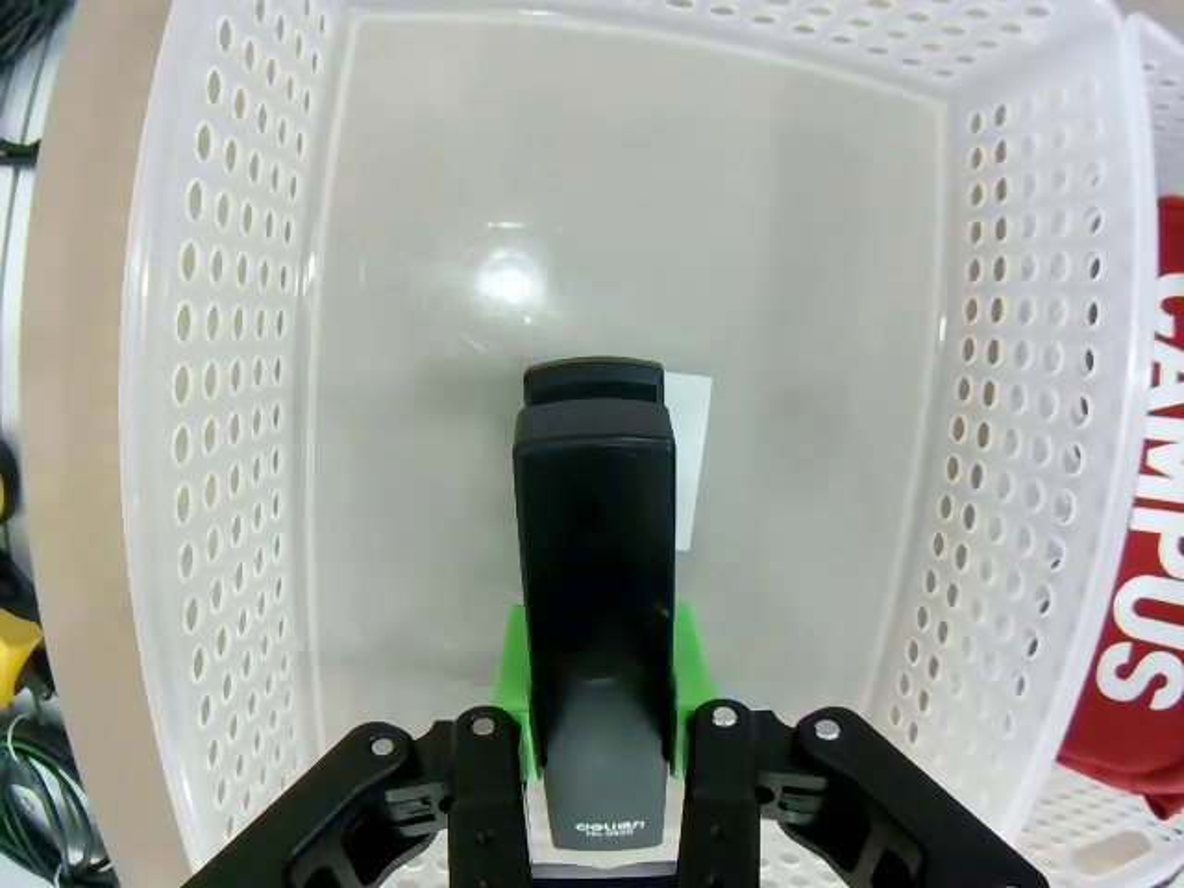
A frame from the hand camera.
Planning a pinch grasp: is the stapler narrower than the 41 mm finger gap? (yes/no) Yes
What's the range from the camera to the stapler (mm)? 107 mm, roughly.
